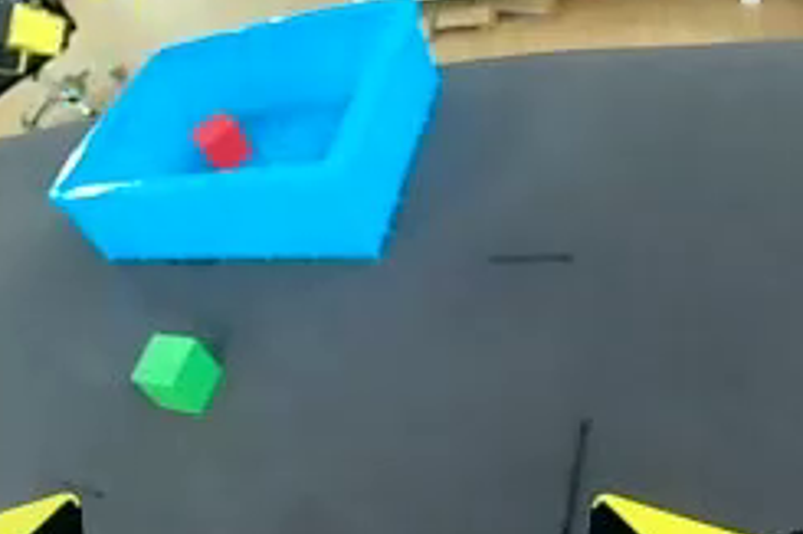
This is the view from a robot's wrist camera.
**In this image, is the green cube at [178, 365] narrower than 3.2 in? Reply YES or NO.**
YES

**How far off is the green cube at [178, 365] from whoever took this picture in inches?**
The depth is 14 in.

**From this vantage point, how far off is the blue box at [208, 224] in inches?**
Around 16 in.

